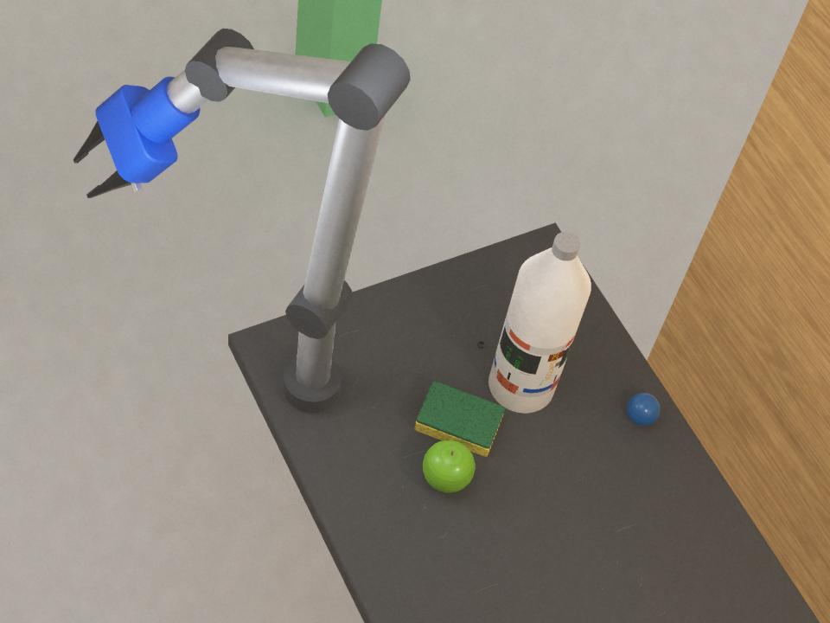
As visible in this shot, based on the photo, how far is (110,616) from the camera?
97.95 inches

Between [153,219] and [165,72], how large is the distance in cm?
41.7

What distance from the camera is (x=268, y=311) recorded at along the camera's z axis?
288.1 cm

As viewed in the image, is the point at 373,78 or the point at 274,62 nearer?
the point at 373,78

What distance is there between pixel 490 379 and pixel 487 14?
175.8 centimetres

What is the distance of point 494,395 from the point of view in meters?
1.861

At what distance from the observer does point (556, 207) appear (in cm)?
311.3

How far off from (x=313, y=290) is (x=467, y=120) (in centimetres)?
166.8

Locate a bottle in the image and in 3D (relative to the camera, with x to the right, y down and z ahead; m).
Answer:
[539,326], at (0.148, 0.018, 1.694)

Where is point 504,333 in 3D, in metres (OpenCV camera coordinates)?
(0.111, 0.027, 1.770)

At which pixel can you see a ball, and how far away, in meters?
[643, 409], 1.834 meters

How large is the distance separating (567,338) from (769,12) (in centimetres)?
208.4

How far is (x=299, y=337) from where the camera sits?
1.732 metres

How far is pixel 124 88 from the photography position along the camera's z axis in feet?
5.474

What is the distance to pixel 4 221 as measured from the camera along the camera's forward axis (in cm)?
293.5

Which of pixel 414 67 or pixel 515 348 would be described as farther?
pixel 414 67

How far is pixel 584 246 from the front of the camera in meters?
3.061

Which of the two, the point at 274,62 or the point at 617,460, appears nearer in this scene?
the point at 274,62

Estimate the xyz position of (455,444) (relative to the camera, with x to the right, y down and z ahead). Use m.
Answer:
(0.049, 0.163, 1.757)
